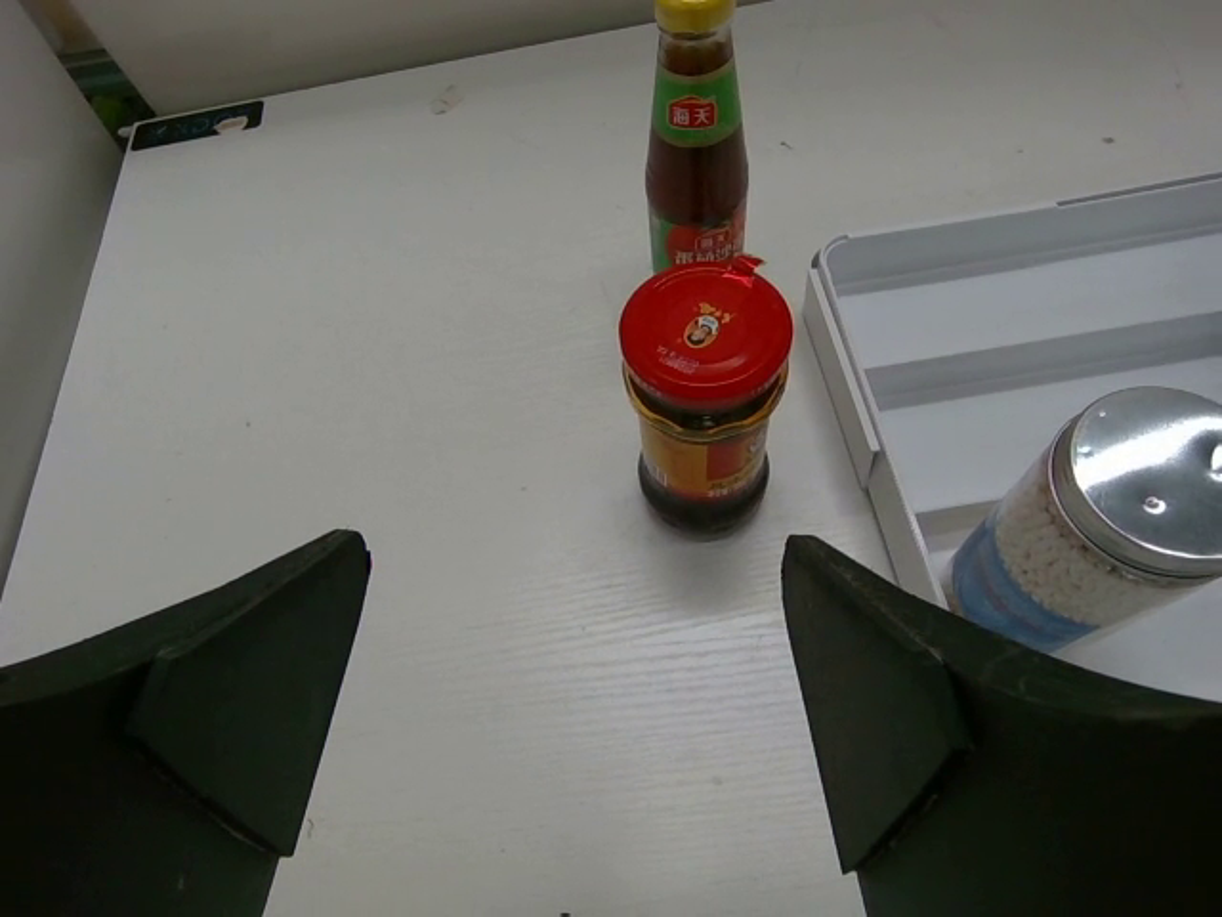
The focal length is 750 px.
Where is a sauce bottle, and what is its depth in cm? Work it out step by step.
Pixel: (697, 148)
Edges: (652, 135), (741, 135)
Apparent span = 741 - 652 = 89 px
Physical span ≈ 4.2 cm
Depth = focal length · physical span / apparent span = 750 · 4.2 / 89 = 35.4 cm
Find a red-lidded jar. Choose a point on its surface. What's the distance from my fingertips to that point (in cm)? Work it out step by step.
Where the fingertips would meet: at (569, 550), depth ≈ 14.9 cm
Red-lidded jar: at (707, 329), depth ≈ 28.2 cm
Ahead = object depth - fingertip depth = 28.2 - 14.9 = 13.3 cm
Right of the fingertips ≈ 4.7 cm
Down from the fingertips ≈ -6.8 cm
Total distance = √(ahead² + right² + down²) = √(13.3² + 4.7² + (-6.8)²) = 15.7 cm
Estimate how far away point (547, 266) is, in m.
0.489
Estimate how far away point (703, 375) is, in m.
0.272
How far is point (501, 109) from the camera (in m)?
0.570
